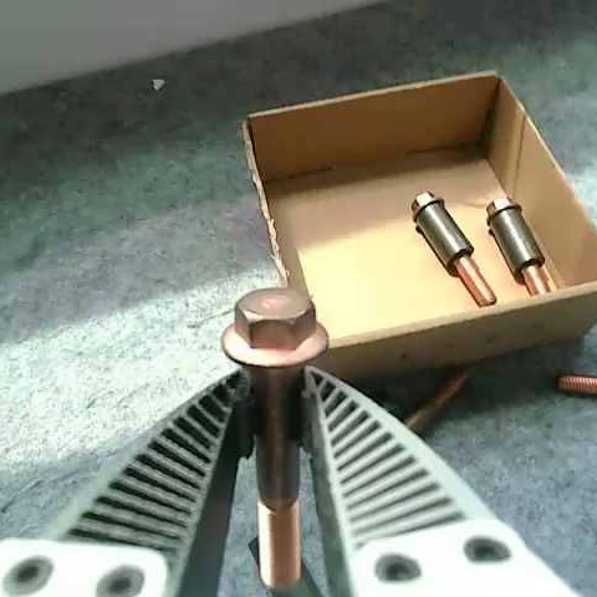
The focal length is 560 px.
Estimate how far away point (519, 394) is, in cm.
28.6
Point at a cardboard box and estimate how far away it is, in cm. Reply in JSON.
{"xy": [341, 164], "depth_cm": 36.3}
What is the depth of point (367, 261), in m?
0.33
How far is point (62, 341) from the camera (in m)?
0.31
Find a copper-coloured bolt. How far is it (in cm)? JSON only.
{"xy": [449, 243], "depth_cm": 31.3}
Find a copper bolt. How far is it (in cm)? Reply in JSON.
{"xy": [582, 384], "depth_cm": 28.0}
